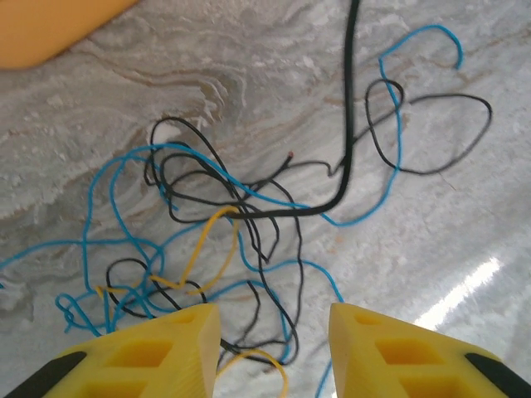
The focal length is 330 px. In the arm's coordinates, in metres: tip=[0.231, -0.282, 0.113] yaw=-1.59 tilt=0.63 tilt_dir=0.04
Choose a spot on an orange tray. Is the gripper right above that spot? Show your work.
Orange tray: pixel (37, 28)
Spot straight below the gripper: (281, 290)
Error right in the picture ≈ -0.133 m
Error up in the picture ≈ 0.143 m
Picture right, in the arm's axes = (cos(yaw), sin(yaw)) = (cos(-1.59), sin(-1.59)) = (-0.019, -1.000)
Picture up, in the arm's axes = (-sin(yaw), cos(yaw)) = (1.000, -0.019)
Move = error right * picture right + error up * picture up = -0.133 * (-0.019, -1.000) + 0.143 * (1.000, -0.019) = (0.146, 0.130) m
Goal = tip + move = (0.231, -0.282) + (0.146, 0.130) = (0.377, -0.152) m
Distance to move = sqrt(0.146^2 + 0.130^2) = 0.195 m
Lined up (within 0.02 m)? 0.195 >= 0.02, so no
